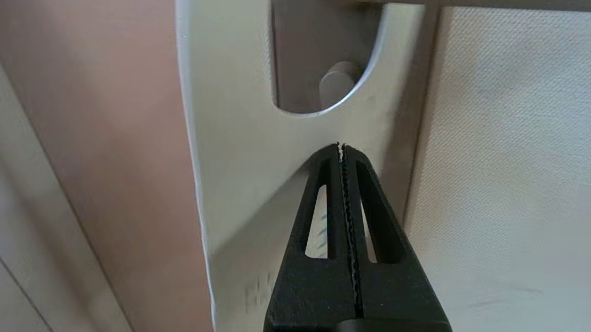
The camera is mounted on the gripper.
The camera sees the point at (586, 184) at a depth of 16 cm.
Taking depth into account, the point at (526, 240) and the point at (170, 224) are 36 cm apart.
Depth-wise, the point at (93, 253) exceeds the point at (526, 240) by 33 cm.
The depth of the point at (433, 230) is 21 cm.
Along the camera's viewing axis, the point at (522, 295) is 20 cm out.
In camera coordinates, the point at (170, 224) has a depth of 42 cm.
